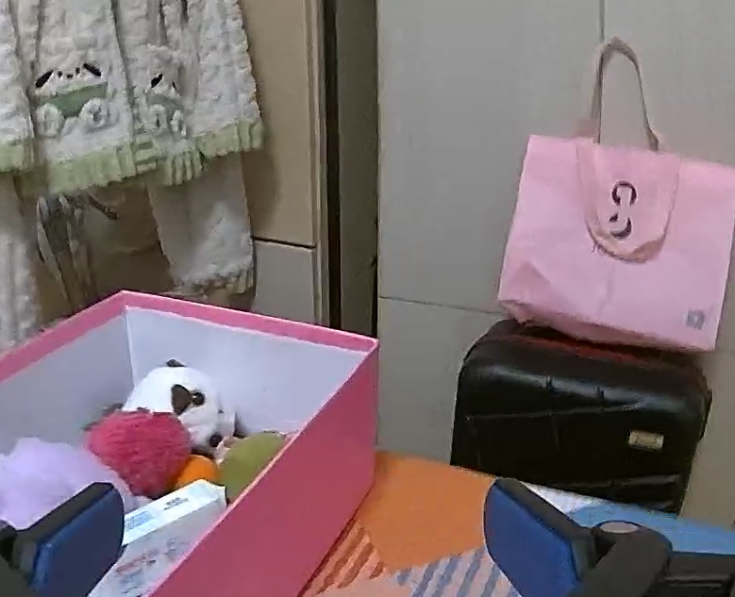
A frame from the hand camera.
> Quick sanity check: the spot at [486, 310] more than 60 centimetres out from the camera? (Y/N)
Y.
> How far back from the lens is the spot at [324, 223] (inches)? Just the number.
54.6
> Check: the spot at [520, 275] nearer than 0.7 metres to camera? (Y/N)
N.
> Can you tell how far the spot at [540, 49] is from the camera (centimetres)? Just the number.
99.4
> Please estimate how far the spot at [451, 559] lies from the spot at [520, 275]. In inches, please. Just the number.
24.5
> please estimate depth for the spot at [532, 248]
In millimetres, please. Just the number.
976
